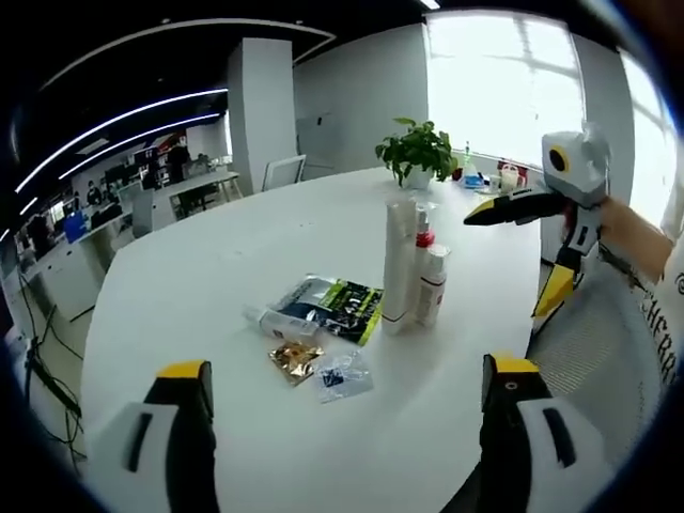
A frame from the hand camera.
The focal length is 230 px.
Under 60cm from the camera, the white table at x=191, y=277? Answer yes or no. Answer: yes
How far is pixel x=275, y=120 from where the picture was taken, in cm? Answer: about 241.4cm
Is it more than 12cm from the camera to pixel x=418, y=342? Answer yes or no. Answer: yes
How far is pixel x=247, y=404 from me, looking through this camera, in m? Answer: about 0.202m
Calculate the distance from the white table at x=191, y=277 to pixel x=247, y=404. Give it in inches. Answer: about 13.9in
